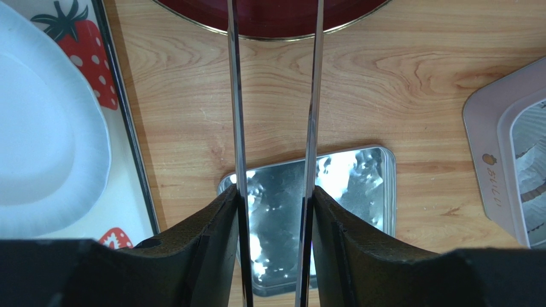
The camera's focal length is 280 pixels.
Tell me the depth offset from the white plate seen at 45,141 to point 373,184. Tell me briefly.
The front-to-back separation from the white plate seen at 45,141 back to point 373,184 is 5.9 centimetres.
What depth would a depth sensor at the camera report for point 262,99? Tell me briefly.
The depth of point 262,99 is 25.7 centimetres.
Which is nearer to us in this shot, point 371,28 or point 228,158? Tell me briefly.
Of point 371,28 and point 228,158, nearest the camera position is point 371,28.
